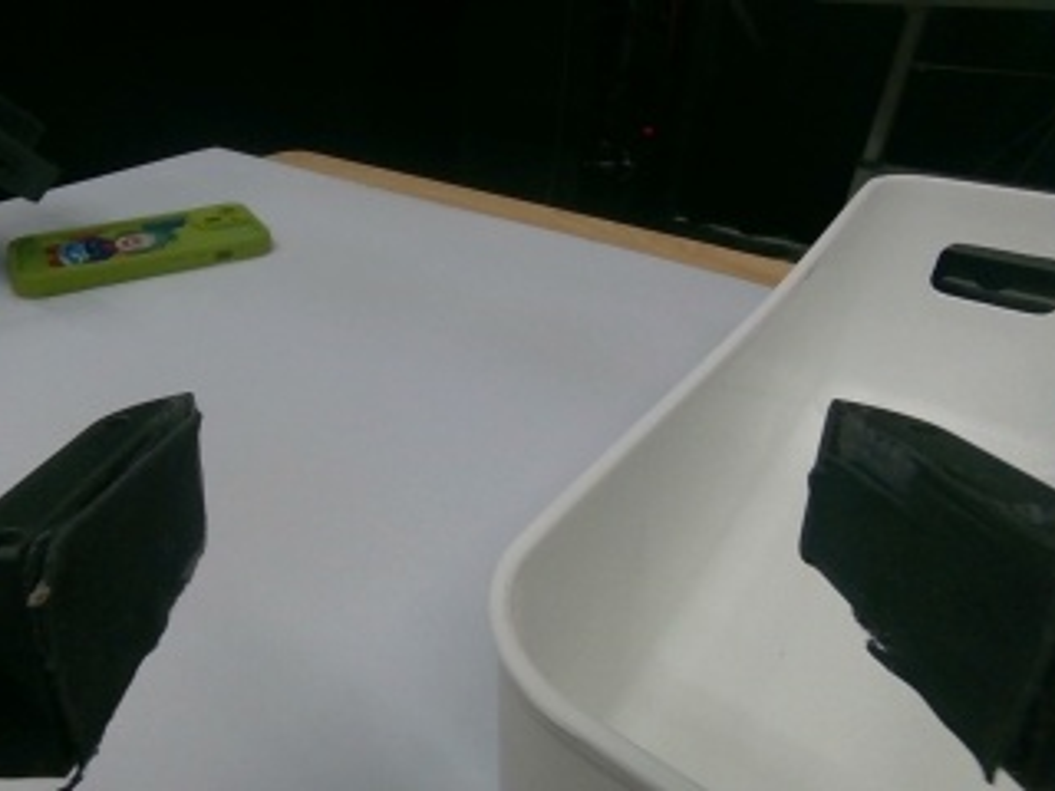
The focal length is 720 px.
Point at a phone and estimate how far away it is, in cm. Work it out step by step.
Position in the image: (70, 258)
Edge pixels: (11, 269), (265, 227)
Span in the image = √((265 − 11)² + (269 − 227)²) = 257 px
Physical span ≈ 14.8 cm
Depth = focal length × physical span ÷ span in the image = 720 × 14.8 ÷ 257 = 41.5 cm
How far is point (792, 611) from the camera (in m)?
0.21
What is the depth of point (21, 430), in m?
0.30
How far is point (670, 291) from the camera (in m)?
0.40
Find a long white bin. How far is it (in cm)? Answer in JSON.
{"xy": [690, 677], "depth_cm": 19.3}
